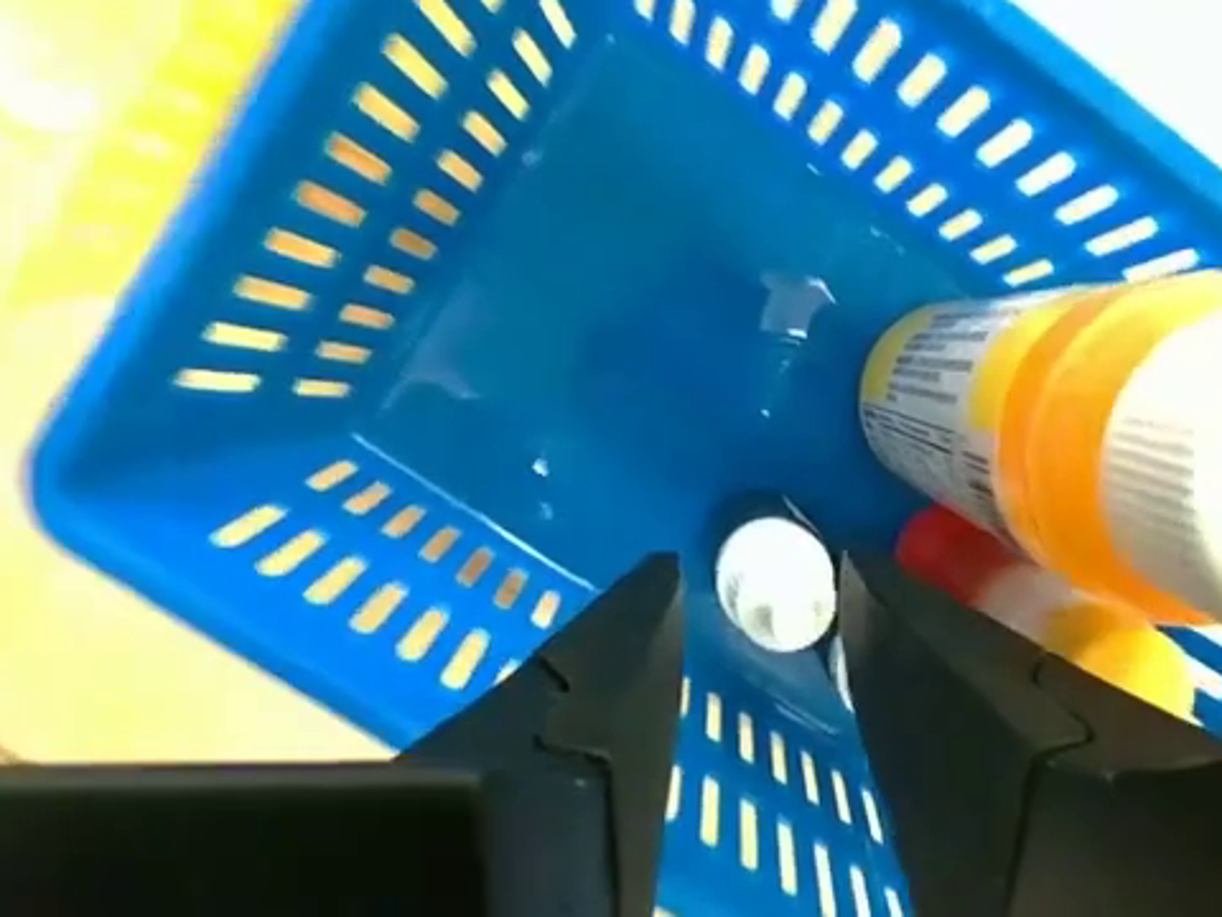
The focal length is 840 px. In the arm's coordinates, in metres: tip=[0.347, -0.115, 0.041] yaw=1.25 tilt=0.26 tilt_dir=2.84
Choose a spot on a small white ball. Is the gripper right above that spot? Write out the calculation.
Small white ball: at (775, 584)
Spot straight below the gripper: (774, 578)
Offset right in the picture ~ 0.000 m
Offset up in the picture ~ -0.001 m
Picture right, in the arm's axes = (cos(yaw), sin(yaw)) = (cos(1.25), sin(1.25)) = (0.315, 0.949)
Picture up, in the arm's axes = (-sin(yaw), cos(yaw)) = (-0.949, 0.315)
Move = offset right * picture right + offset up * picture up = 0.000 * (0.315, 0.949) + (-0.001) * (-0.949, 0.315) = (0.001, 0.000) m
Target = tip + move = (0.347, -0.115) + (0.001, 0.000) = (0.348, -0.115) m
Distance to move = sqrt(0.001**2 + 0.000**2) = 0.001 m
Lined up (within 0.02 m)? 0.001 < 0.02, so yes
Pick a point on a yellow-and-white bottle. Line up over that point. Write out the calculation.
Yellow-and-white bottle: at (1088, 472)
Spot straight below the gripper: (774, 578)
Offset right in the picture ~ 0.026 m
Offset up in the picture ~ 0.020 m
Picture right, in the arm's axes = (cos(yaw), sin(yaw)) = (cos(1.25), sin(1.25)) = (0.315, 0.949)
Picture up, in the arm's axes = (-sin(yaw), cos(yaw)) = (-0.949, 0.315)
Move = offset right * picture right + offset up * picture up = 0.026 * (0.315, 0.949) + 0.020 * (-0.949, 0.315) = (-0.011, 0.031) m
Target = tip + move = (0.347, -0.115) + (-0.011, 0.031) = (0.336, -0.084) m
Distance to move = sqrt((-0.011)**2 + 0.031**2) = 0.033 m
Lined up before moving (within 0.02 m)? 0.033 >= 0.02, so no
